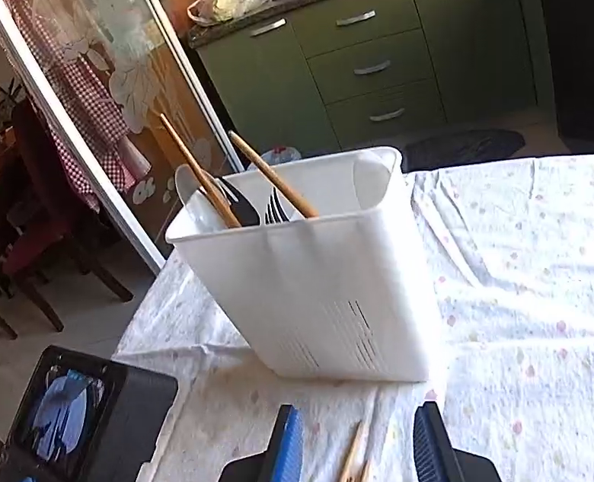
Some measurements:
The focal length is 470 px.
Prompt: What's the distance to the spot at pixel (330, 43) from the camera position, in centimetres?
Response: It's roughly 175.4 centimetres from the lens.

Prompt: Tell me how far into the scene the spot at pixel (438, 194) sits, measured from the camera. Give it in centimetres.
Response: Somewhere near 48.3 centimetres.

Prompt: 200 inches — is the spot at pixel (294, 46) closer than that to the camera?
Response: yep

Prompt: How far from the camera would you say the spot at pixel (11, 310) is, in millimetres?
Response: Maybe 2563 millimetres.

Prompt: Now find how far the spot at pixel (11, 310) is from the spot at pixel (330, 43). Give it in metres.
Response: About 2.394 metres apart.

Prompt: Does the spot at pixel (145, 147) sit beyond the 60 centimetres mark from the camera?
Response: yep

